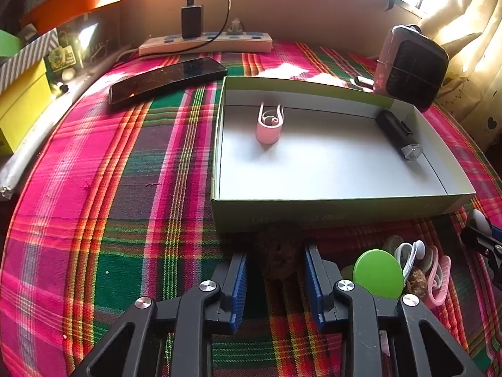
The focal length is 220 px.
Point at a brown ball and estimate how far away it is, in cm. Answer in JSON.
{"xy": [279, 253], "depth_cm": 11.0}
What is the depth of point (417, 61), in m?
0.228
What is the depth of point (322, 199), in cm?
11.0
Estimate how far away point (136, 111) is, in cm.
19.5
